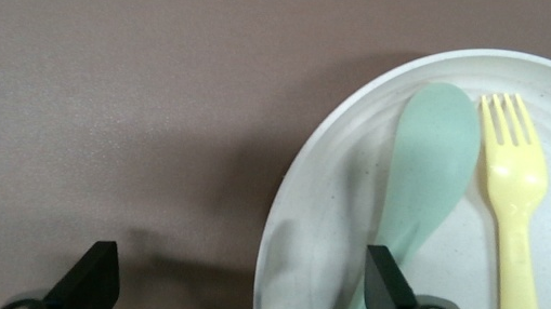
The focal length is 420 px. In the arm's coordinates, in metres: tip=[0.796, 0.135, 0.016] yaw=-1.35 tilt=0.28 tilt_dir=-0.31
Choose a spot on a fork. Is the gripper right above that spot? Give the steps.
Fork: pixel (511, 183)
Where the gripper would land: (239, 261)
Error right in the picture ≈ 0.119 m
Error up in the picture ≈ 0.031 m
Picture right, in the arm's axes = (cos(yaw), sin(yaw)) = (cos(-1.35), sin(-1.35)) = (0.219, -0.976)
Picture up, in the arm's axes = (-sin(yaw), cos(yaw)) = (0.976, 0.219)
Move = error right × picture right + error up × picture up = 0.119 × (0.219, -0.976) + 0.031 × (0.976, 0.219) = (0.056, -0.109) m
New position = tip + move = (0.796, 0.135) + (0.056, -0.109) = (0.852, 0.026) m
Length of the move = √(0.056² + (-0.109)²) = 0.123 m
Lined up (within 0.02 m)? 0.123 ≥ 0.02, so no
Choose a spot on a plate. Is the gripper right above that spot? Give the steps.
Plate: pixel (319, 213)
Where the gripper would land: (239, 261)
Error right in the picture ≈ 0.035 m
Error up in the picture ≈ 0.020 m
Picture right, in the arm's axes = (cos(yaw), sin(yaw)) = (cos(-1.35), sin(-1.35)) = (0.219, -0.976)
Picture up, in the arm's axes = (-sin(yaw), cos(yaw)) = (0.976, 0.219)
Move = error right × picture right + error up × picture up = 0.035 × (0.219, -0.976) + 0.020 × (0.976, 0.219) = (0.027, -0.030) m
New position = tip + move = (0.796, 0.135) + (0.027, -0.030) = (0.823, 0.105) m
Length of the move = √(0.027² + (-0.030)²) = 0.040 m
Lined up (within 0.02 m)? 0.040 ≥ 0.02, so no
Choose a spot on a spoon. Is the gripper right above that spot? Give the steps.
Spoon: pixel (429, 160)
Where the gripper would land: (239, 261)
Error right in the picture ≈ 0.078 m
Error up in the picture ≈ 0.041 m
Picture right, in the arm's axes = (cos(yaw), sin(yaw)) = (cos(-1.35), sin(-1.35)) = (0.219, -0.976)
Picture up, in the arm's axes = (-sin(yaw), cos(yaw)) = (0.976, 0.219)
Move = error right × picture right + error up × picture up = 0.078 × (0.219, -0.976) + 0.041 × (0.976, 0.219) = (0.057, -0.067) m
New position = tip + move = (0.796, 0.135) + (0.057, -0.067) = (0.853, 0.068) m
Length of the move = √(0.057² + (-0.067)²) = 0.088 m
Lined up (within 0.02 m)? 0.088 ≥ 0.02, so no
